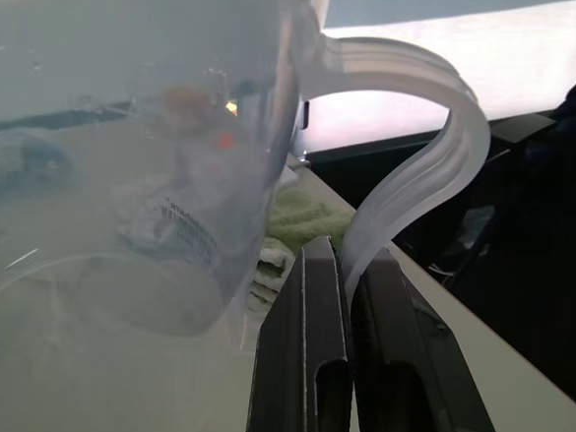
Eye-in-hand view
> Which is nearer to the camera, would you say: the point at x=457, y=129 or the point at x=285, y=225?
A) the point at x=457, y=129 B) the point at x=285, y=225
A)
> how far between the point at x=384, y=338 and the point at x=457, y=129
A) 3.9cm B) 6.9cm C) 12.5cm
A)
> Estimate the true distance between the point at x=446, y=158 and the point at x=285, y=225.
A) 22.6cm B) 11.6cm
A)
> So how far away from us is the point at x=446, y=161 in this picture?
A) 12.8cm B) 7.2cm
B)
> How far do you reckon the point at x=288, y=288 is from the point at x=380, y=292?
1.6cm.
> How far away does the point at x=380, y=292 sit from the point where this was shot?
A) 6.9cm B) 3.3cm
A)
> Find the depth of the point at x=446, y=158.
A) 14.9cm B) 7.2cm C) 21.3cm D) 10.4cm
B)
